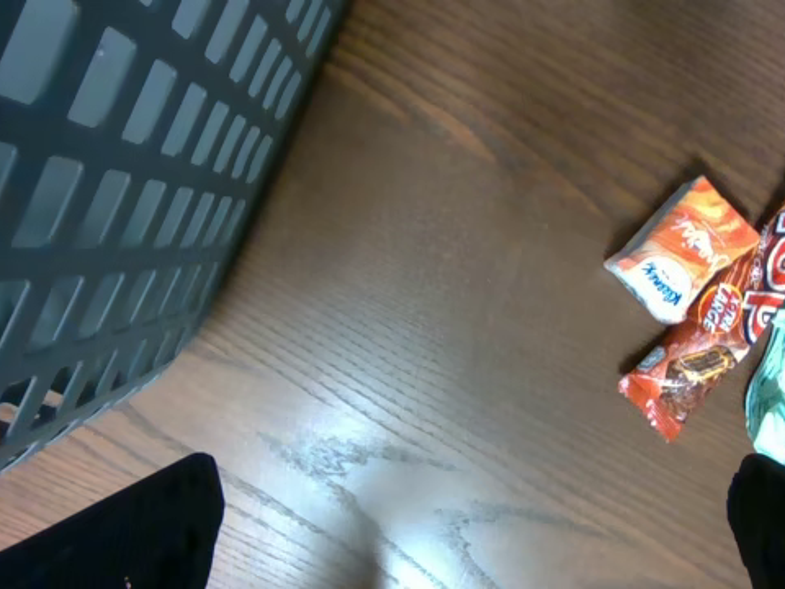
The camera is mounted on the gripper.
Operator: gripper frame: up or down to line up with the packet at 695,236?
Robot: Move down.
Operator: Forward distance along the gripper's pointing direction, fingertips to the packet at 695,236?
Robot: Still 21.2cm.
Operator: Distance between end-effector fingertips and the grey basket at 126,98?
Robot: I estimate 14.4cm.
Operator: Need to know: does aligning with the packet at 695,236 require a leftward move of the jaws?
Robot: No
